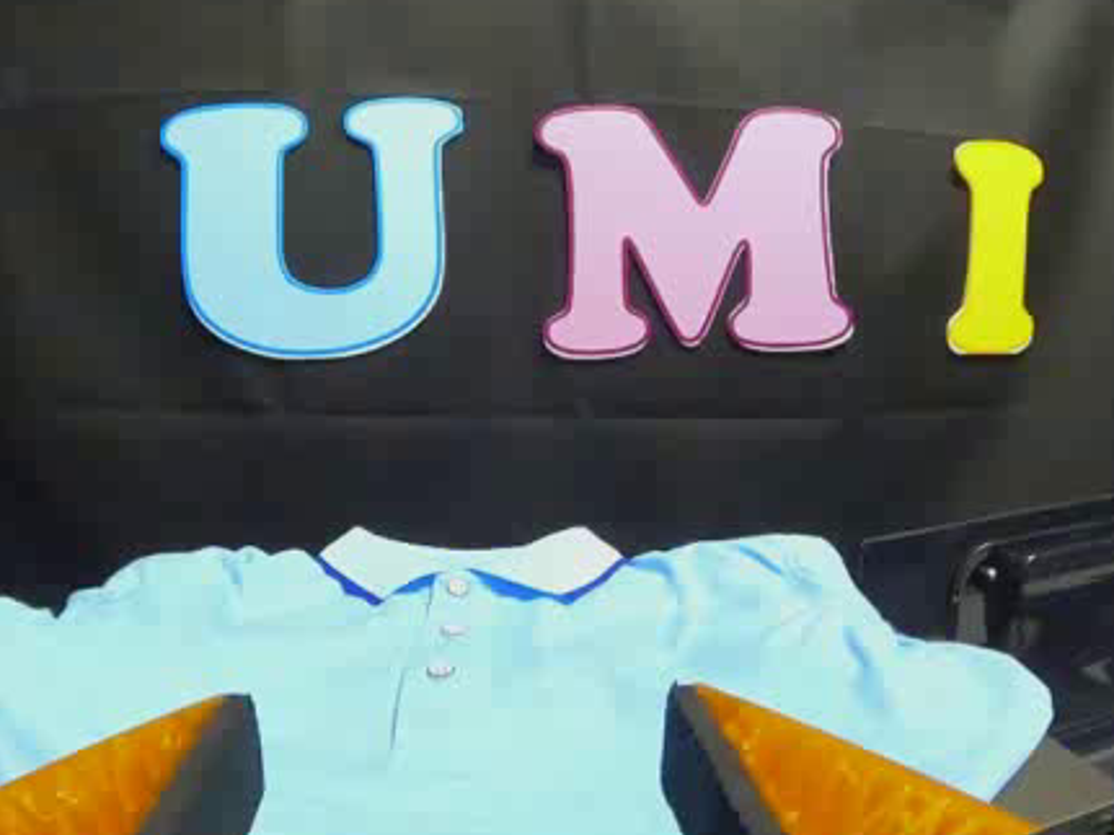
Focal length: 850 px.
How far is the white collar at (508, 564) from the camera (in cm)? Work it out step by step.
True size ≈ 14.9 cm
Edges: (329, 566), (619, 563)
Size in pixels = √((619 − 329)² + (566 − 563)²) = 290 px
Distance = focal length × true size / size in pixels = 850 × 14.9 / 290 = 43.7 cm
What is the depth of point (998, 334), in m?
0.927
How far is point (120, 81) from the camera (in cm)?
87.8
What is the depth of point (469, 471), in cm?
90.1
